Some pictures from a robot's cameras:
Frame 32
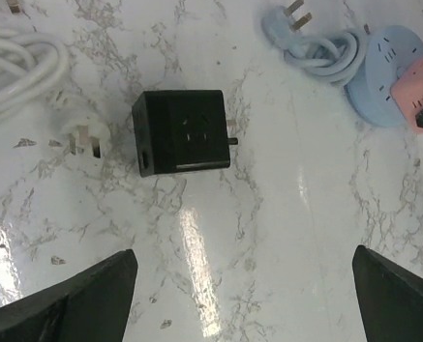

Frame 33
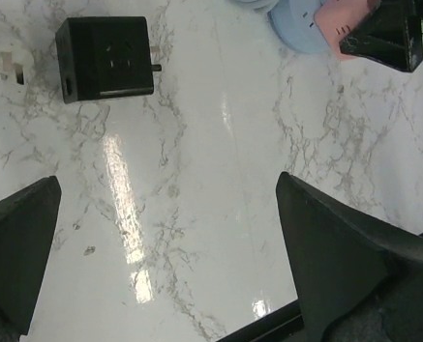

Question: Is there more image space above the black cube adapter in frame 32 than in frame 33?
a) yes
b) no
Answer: a)

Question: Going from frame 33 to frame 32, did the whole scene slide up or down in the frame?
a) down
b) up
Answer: a)

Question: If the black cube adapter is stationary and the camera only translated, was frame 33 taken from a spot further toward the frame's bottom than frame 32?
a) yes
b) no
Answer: a)

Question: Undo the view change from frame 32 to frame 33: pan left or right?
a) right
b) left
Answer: b)

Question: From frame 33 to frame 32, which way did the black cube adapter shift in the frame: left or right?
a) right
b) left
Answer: a)

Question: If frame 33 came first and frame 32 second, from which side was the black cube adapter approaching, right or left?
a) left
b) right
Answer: a)

